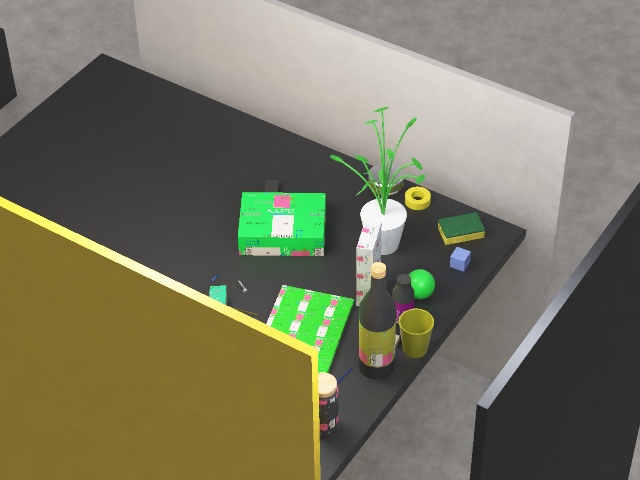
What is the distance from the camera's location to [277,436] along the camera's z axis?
289.4 cm

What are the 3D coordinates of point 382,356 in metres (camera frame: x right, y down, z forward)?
(0.130, 0.243, 3.150)

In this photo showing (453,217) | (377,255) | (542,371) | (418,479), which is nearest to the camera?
(542,371)

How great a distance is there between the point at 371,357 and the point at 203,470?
422 millimetres

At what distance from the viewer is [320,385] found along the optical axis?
3.009 meters

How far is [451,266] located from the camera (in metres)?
3.432

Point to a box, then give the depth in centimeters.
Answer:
(367,256), 323.5 centimeters

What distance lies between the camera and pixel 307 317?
130.34 inches

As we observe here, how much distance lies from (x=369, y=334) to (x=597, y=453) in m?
0.671

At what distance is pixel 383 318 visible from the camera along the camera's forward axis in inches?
120.87

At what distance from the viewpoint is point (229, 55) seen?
3.990 m

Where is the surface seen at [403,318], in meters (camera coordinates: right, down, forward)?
(0.178, 0.167, 3.222)

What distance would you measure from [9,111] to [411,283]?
220.9cm

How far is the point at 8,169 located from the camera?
12.116ft

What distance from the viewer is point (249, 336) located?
8.970 ft

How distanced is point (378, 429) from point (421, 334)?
971mm

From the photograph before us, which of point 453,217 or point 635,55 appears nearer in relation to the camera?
point 453,217

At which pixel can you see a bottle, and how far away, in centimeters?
(403, 296), 323.4 centimeters

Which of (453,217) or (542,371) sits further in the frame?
(453,217)
